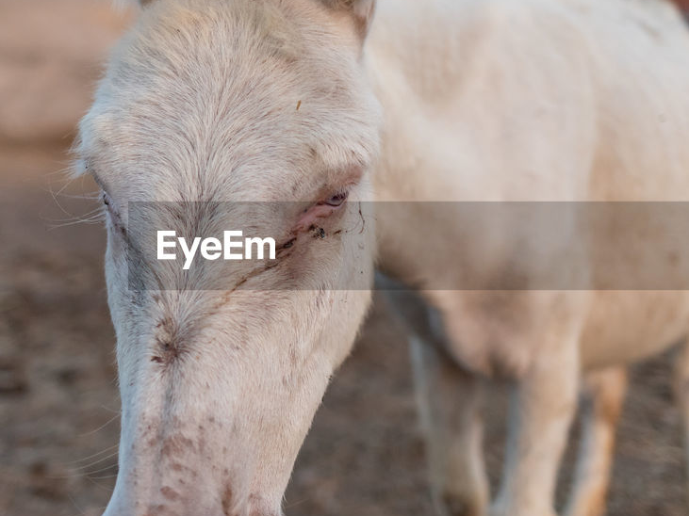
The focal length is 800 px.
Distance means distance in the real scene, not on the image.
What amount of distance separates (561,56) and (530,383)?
1.03 meters

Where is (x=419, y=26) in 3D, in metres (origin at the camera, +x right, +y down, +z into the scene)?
(0.21, -0.65, 2.23)

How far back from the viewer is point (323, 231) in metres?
1.52

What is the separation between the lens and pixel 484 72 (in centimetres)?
229

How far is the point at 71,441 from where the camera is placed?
3855mm

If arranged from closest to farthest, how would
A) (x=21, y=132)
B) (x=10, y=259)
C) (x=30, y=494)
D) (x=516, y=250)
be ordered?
(x=516, y=250)
(x=30, y=494)
(x=10, y=259)
(x=21, y=132)

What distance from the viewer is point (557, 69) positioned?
248 centimetres

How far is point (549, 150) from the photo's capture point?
7.58ft

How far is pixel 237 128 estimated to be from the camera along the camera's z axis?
1.38 metres

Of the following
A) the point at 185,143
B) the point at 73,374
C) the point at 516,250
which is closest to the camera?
the point at 185,143

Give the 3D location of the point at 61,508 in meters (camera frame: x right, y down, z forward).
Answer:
(-1.17, 1.04, 3.27)

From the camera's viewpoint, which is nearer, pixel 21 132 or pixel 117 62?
pixel 117 62

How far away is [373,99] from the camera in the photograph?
62.7 inches

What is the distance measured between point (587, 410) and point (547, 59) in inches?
71.5

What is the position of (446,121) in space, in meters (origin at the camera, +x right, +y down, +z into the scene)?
(0.27, -0.37, 2.16)

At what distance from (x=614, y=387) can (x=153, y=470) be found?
113 inches

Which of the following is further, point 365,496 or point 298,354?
point 365,496

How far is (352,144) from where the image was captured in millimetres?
1464

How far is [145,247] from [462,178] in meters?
1.03

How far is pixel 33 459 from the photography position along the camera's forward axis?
3619mm

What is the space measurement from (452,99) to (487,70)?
18 cm

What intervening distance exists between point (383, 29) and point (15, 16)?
1226 centimetres

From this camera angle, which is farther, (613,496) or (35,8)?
(35,8)
